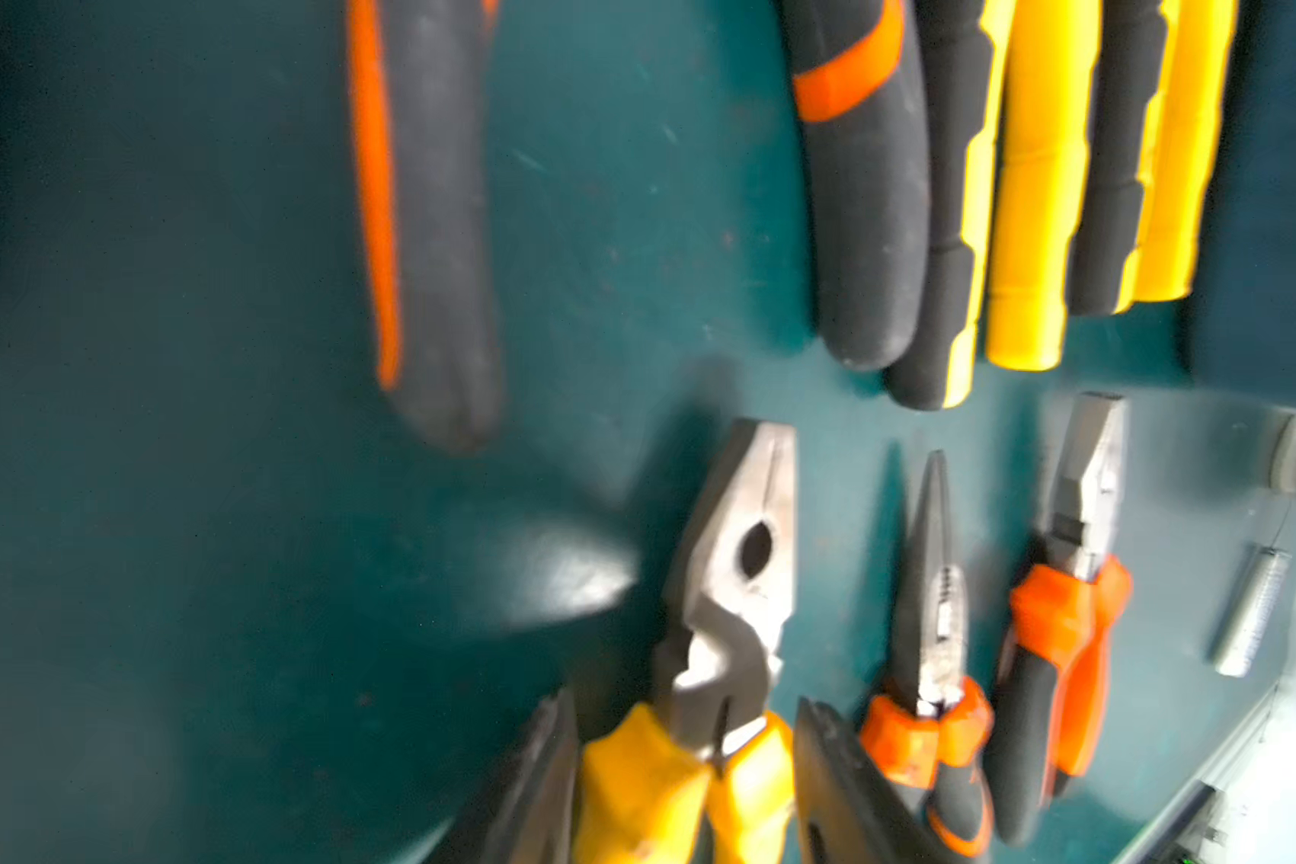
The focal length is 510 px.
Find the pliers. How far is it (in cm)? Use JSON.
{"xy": [1068, 601], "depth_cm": 16.7}
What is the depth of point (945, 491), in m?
0.14
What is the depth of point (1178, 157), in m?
0.16
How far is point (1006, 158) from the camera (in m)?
0.13
